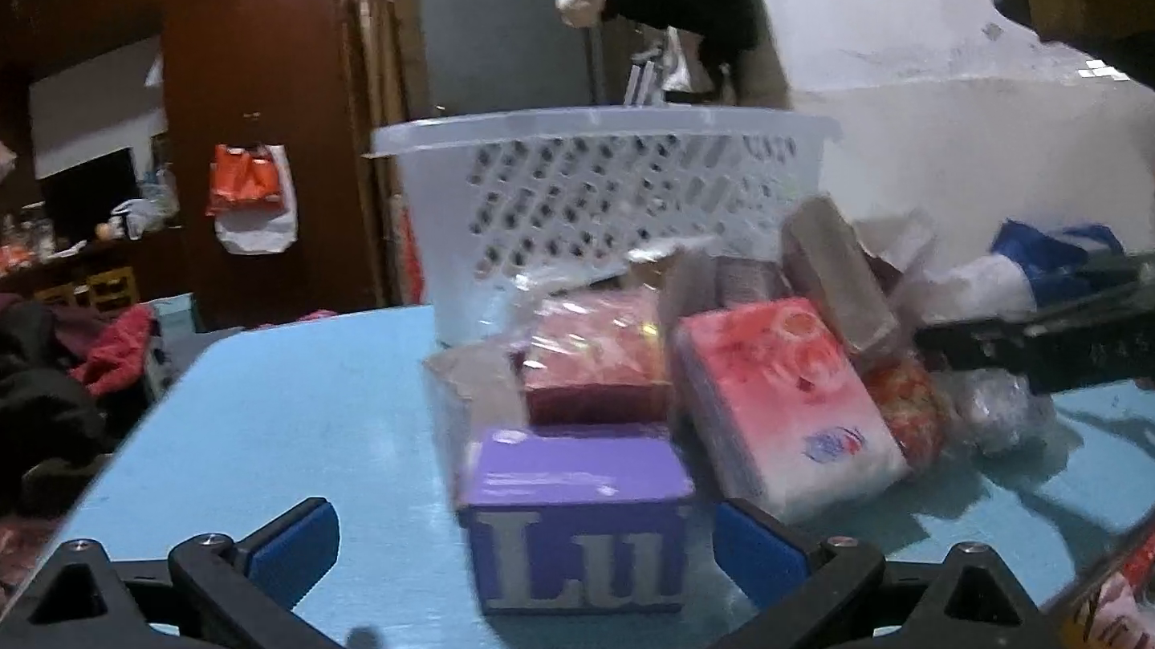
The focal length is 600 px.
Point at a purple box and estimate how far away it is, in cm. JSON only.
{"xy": [574, 525], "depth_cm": 13.7}
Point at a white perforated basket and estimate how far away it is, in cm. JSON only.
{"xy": [507, 195], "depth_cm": 30.7}
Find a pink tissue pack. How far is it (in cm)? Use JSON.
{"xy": [793, 430], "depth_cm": 16.5}
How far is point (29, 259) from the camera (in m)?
2.079
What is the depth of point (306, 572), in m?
0.118
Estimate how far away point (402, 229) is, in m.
2.504
